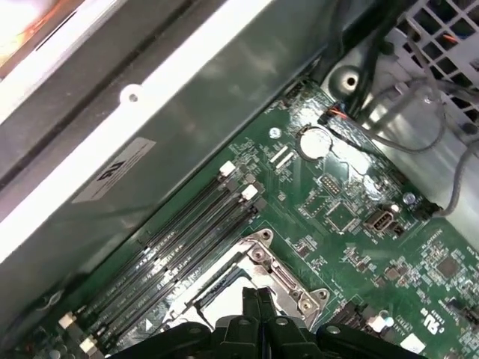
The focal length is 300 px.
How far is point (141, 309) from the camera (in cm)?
20.3
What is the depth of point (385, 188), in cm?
20.0
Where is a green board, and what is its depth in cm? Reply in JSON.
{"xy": [322, 201], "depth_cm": 20.1}
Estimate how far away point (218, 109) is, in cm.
13.0
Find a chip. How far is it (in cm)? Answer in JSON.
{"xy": [447, 267], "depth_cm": 19.8}
